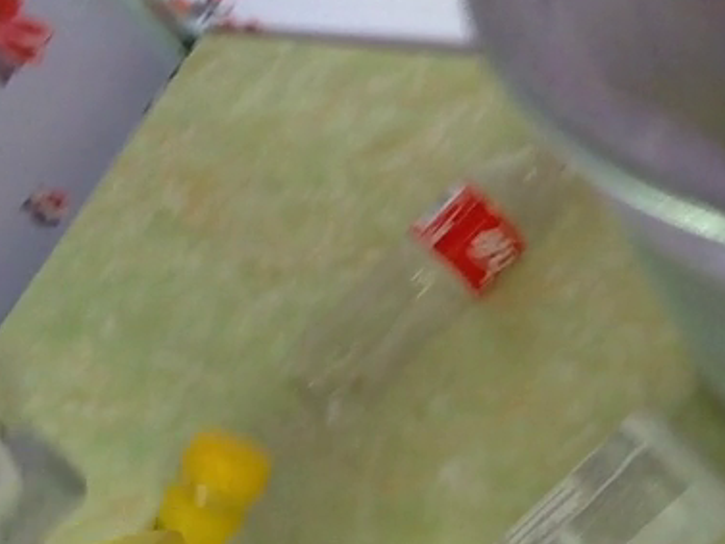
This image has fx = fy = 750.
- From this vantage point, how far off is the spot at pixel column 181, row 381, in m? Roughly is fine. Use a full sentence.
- The camera sees the spot at pixel column 181, row 381 at a depth of 0.58 meters.
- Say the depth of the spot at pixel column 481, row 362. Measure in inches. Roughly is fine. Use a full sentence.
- From the lens, the spot at pixel column 481, row 362 is about 18 inches away.
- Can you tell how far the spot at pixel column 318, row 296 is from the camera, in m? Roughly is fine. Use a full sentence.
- The range from the camera to the spot at pixel column 318, row 296 is 0.55 meters.
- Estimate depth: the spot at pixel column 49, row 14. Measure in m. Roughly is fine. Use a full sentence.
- The spot at pixel column 49, row 14 lies at roughly 0.76 meters from the camera.
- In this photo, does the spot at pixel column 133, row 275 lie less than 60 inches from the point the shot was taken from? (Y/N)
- Y.
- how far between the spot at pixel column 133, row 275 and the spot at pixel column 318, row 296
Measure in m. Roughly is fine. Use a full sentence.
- The straight-line distance between the spot at pixel column 133, row 275 and the spot at pixel column 318, row 296 is 0.20 meters.
